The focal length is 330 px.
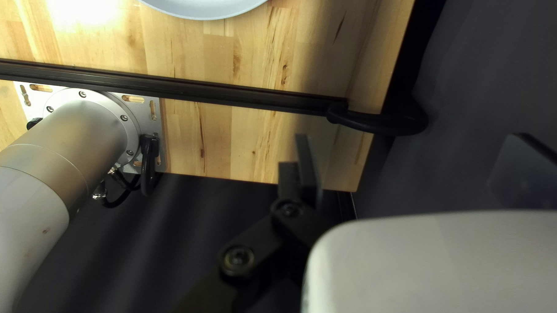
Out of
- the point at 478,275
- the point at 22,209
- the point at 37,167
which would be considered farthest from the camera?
the point at 37,167

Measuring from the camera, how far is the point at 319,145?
0.45 metres

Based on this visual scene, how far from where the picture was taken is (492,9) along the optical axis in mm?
362

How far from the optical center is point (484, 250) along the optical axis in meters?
0.07

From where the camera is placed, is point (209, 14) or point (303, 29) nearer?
point (209, 14)

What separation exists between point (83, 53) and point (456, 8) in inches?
18.62

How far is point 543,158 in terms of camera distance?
0.404ft

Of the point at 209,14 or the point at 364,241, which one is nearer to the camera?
the point at 364,241

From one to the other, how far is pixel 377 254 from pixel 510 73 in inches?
13.96

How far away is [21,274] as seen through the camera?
0.26 meters

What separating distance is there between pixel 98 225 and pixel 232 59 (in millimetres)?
430

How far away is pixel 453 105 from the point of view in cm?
41.7

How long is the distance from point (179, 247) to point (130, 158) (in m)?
0.20

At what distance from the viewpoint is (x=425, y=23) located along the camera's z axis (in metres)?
0.47

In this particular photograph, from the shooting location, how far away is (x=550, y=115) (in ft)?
0.95

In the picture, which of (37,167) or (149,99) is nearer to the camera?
(37,167)

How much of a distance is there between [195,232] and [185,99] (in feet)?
0.98

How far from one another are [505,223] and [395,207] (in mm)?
489

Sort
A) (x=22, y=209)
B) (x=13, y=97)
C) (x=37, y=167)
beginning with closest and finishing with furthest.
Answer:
(x=22, y=209) → (x=37, y=167) → (x=13, y=97)

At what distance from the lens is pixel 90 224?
0.60m

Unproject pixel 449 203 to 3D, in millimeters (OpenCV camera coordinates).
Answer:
(211, 58, 411)

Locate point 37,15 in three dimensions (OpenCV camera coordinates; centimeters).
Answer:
(-27.6, -16.2, 36.3)

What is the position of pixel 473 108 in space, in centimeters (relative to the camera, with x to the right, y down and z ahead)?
(22.4, -5.5, 38.1)
